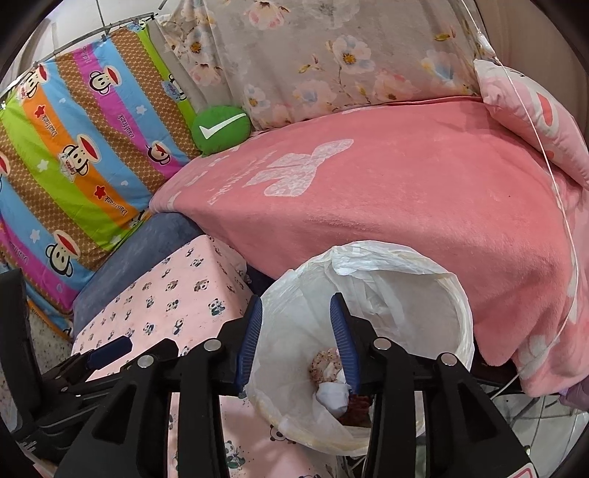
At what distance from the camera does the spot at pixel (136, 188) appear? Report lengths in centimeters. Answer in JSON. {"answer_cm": 91.3}
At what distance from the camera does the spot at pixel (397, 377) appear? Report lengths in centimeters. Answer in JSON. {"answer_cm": 6.1}
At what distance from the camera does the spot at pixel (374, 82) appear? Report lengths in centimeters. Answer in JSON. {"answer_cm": 65.0}
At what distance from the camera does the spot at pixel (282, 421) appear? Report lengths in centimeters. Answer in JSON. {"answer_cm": 16.3}
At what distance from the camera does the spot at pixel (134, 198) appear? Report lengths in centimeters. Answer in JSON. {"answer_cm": 92.7}
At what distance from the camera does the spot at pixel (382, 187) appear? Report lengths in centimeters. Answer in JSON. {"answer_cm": 33.7}
